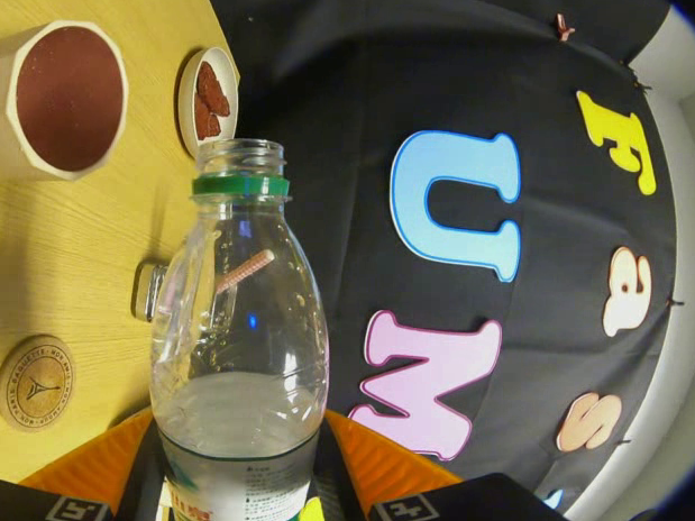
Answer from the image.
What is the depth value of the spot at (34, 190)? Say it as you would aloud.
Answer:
two hundred six millimetres
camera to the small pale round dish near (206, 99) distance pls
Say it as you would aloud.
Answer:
four hundred eighty-four millimetres
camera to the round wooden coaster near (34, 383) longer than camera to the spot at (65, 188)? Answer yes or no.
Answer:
no
